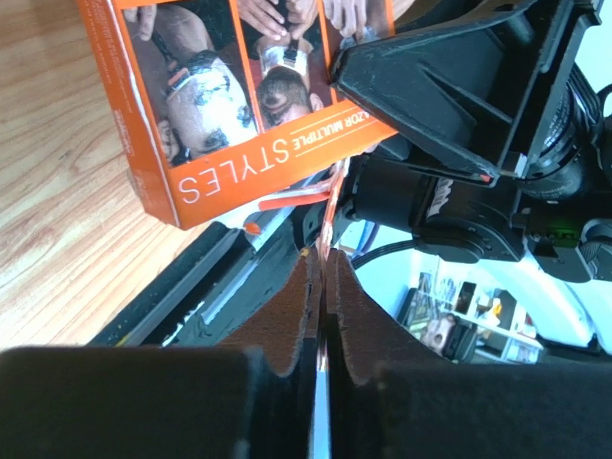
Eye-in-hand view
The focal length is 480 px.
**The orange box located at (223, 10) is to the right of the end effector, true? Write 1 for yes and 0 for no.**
0

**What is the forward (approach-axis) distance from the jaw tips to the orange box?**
Around 4.1 centimeters to go.

